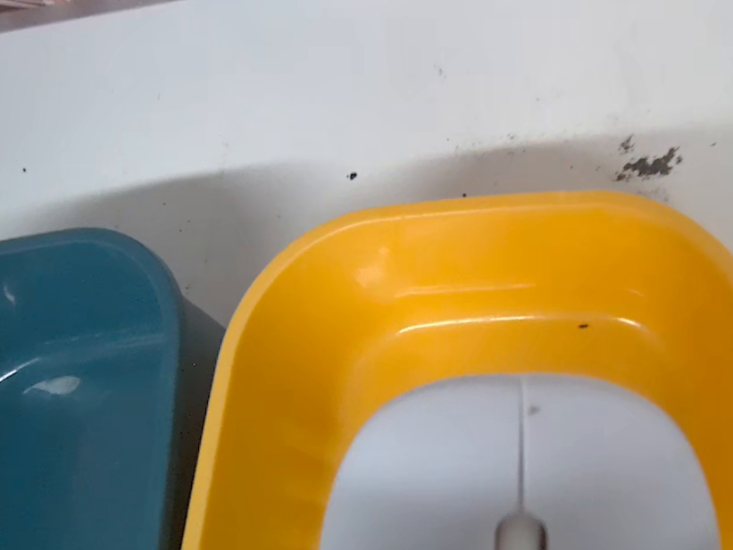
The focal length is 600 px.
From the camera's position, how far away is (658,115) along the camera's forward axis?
251 millimetres

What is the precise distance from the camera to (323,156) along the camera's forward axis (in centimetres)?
30.8

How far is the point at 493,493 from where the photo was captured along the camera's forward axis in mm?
76

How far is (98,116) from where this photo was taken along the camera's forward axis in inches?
14.64

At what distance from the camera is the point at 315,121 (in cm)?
31.9

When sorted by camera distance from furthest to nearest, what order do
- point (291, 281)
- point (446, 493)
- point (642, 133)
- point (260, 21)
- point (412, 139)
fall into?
point (260, 21) > point (412, 139) > point (642, 133) > point (291, 281) > point (446, 493)

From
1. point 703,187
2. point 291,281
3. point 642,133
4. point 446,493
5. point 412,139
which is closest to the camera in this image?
point 446,493

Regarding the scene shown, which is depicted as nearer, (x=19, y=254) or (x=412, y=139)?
(x=19, y=254)

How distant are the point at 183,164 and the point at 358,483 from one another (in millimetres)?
280

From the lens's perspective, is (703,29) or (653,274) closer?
(653,274)

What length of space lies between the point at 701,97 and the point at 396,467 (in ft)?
0.792

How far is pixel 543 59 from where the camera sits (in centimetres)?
28.5

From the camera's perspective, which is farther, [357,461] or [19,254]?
[19,254]

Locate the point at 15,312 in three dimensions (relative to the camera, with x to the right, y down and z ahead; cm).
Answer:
(-13.3, 1.5, 28.0)

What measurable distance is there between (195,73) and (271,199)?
9.5cm

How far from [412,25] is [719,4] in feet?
0.501

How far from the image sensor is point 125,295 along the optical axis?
256 mm

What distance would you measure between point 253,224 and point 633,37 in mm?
199

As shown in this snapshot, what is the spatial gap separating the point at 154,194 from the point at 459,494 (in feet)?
0.947

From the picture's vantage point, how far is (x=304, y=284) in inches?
8.29

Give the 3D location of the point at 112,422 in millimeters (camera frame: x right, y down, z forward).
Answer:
(-102, 59, 283)

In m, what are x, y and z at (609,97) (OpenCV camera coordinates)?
(0.112, -0.077, 0.264)

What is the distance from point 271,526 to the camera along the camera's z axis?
202 millimetres
